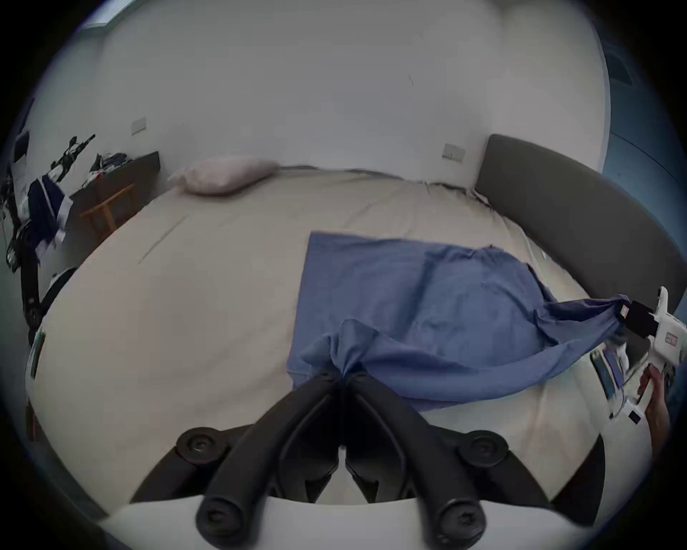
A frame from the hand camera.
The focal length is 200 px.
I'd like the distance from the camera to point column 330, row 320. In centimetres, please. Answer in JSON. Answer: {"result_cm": 27.7}
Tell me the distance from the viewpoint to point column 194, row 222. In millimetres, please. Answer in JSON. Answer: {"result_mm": 505}
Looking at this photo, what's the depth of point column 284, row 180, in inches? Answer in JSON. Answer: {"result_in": 34.0}
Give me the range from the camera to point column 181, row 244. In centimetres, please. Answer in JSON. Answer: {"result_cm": 41.7}
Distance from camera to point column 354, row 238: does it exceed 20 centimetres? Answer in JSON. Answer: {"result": true}
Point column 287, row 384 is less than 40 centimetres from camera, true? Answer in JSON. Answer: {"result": true}
